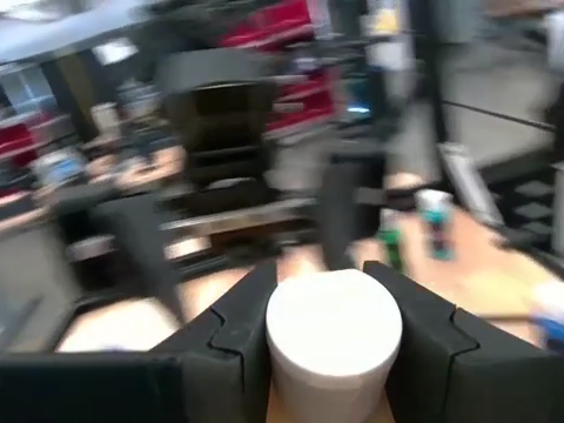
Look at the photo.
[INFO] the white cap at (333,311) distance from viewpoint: 7.5 cm
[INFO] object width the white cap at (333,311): 2.5 cm
